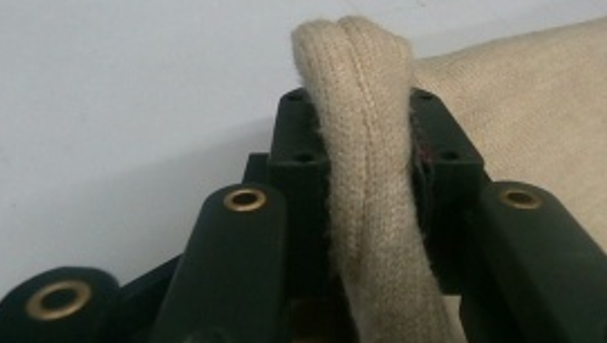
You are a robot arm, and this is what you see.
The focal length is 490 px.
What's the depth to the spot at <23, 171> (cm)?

12.3 centimeters

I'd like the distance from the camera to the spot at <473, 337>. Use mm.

79 millimeters

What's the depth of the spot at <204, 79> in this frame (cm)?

15.2 centimeters

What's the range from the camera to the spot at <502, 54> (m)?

0.124 meters

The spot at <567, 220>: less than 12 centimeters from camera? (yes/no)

Yes

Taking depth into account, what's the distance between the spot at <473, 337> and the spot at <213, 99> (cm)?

10.0 centimeters

